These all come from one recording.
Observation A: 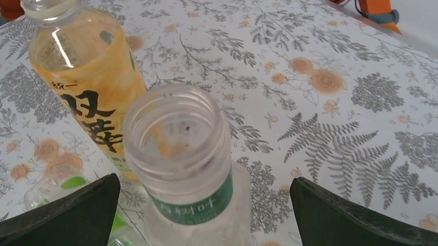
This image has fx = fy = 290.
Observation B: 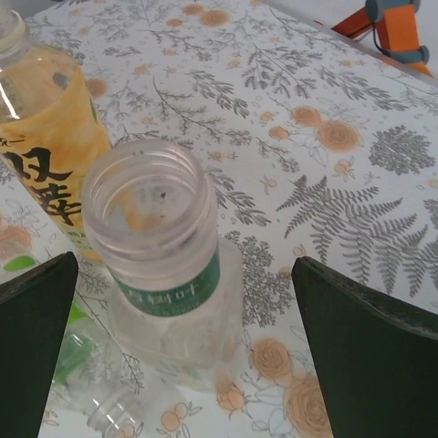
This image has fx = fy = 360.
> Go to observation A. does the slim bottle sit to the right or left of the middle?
left
